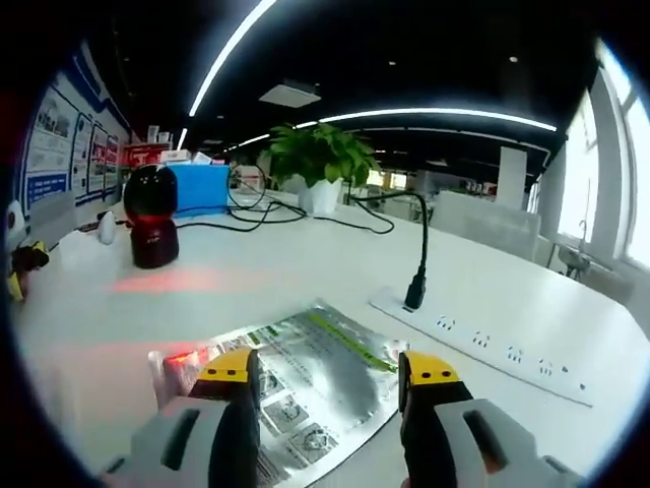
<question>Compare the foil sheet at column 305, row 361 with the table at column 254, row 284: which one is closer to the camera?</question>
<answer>The foil sheet</answer>
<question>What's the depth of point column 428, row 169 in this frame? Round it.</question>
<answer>183 in</answer>
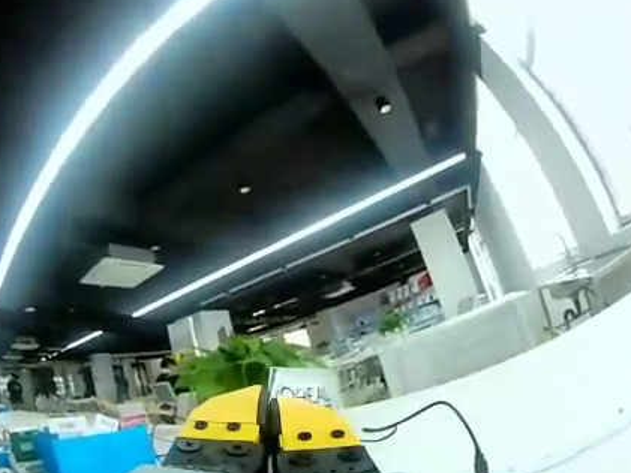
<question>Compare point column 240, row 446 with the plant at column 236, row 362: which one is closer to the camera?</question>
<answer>Point column 240, row 446</answer>
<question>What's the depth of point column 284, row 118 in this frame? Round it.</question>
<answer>101 in</answer>
